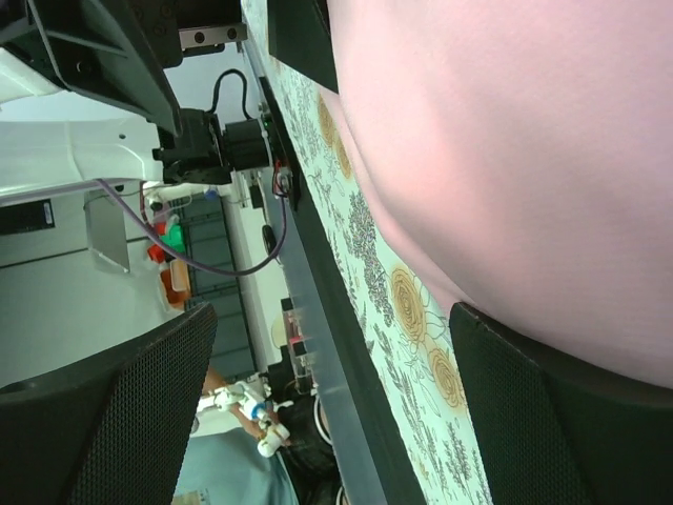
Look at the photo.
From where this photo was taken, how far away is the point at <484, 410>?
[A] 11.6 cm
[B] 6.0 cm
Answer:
A
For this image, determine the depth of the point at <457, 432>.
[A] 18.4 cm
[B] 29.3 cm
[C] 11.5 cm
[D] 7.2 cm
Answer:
A
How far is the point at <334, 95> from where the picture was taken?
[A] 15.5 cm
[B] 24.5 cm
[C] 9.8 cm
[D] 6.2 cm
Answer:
B
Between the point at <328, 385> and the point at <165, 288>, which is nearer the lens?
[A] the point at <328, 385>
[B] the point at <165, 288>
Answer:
A
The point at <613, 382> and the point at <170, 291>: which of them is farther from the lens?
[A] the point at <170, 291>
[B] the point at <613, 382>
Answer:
A
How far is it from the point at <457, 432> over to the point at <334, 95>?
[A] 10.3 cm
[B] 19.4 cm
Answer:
B
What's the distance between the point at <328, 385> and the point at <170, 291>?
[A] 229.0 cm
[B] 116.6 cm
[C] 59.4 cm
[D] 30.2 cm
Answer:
A
